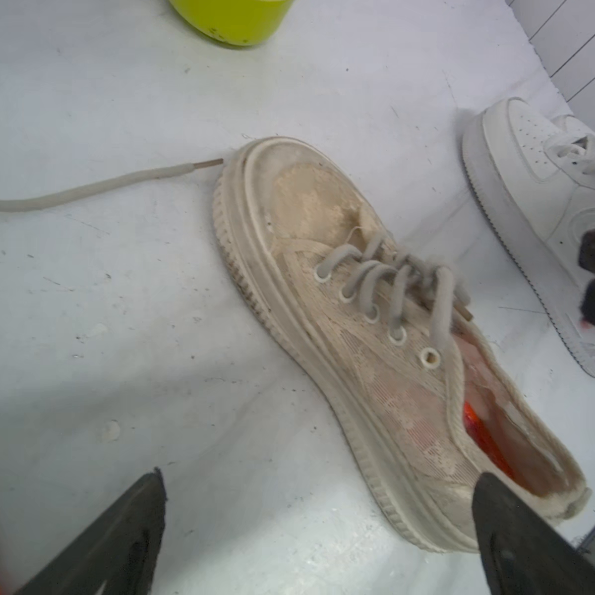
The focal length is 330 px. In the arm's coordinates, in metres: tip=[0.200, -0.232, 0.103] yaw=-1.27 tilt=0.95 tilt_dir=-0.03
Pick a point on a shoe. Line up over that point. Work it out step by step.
Shoe: pixel (360, 308)
Going straight down, the gripper lands at: (235, 472)
Error right in the image ≈ 0.037 m
Error up in the image ≈ 0.065 m
Image right, in the arm's axes = (cos(yaw), sin(yaw)) = (cos(-1.27), sin(-1.27)) = (0.296, -0.955)
Image up, in the arm's axes = (-sin(yaw), cos(yaw)) = (0.955, 0.296)
Move = error right · image right + error up · image up = 0.037 · (0.296, -0.955) + 0.065 · (0.955, 0.296) = (0.073, -0.016) m
New position = tip + move = (0.200, -0.232) + (0.073, -0.016) = (0.273, -0.248) m
Distance to move = √(0.073² + (-0.016)²) = 0.075 m
Lined up already (within 0.02 m)? 0.075 ≥ 0.02, so no
